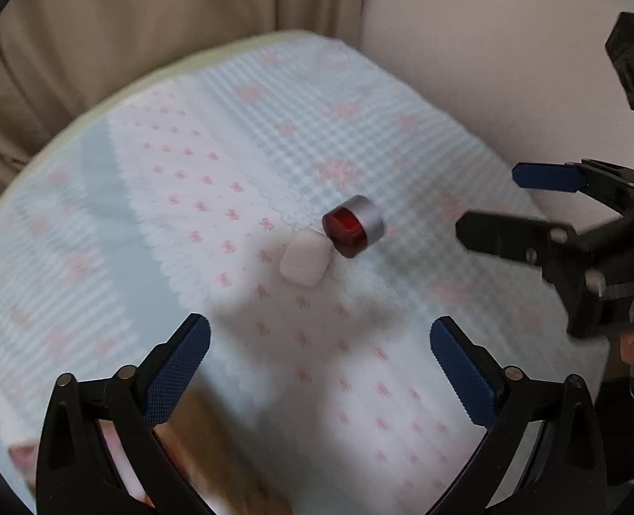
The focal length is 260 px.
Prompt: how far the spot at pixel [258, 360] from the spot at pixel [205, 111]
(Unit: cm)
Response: 35.0 cm

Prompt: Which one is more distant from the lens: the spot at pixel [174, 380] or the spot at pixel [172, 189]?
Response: The spot at pixel [172, 189]

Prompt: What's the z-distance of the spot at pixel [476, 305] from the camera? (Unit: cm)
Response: 27.2 cm

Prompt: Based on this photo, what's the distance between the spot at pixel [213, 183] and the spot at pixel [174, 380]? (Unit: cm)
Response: 26.3 cm

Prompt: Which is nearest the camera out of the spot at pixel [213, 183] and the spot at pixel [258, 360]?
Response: The spot at pixel [258, 360]

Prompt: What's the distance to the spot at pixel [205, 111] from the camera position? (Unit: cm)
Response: 32.8 cm

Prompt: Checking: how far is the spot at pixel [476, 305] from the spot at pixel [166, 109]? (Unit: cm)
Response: 52.7 cm

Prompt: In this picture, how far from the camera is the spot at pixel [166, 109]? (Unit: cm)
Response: 32.2 cm

